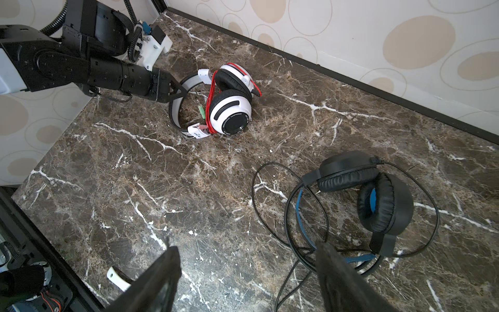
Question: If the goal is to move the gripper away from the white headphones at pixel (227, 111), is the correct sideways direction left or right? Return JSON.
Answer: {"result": "right"}

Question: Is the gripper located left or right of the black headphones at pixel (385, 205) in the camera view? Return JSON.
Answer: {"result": "left"}

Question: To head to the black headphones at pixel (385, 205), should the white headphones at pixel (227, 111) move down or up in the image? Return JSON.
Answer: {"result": "down"}

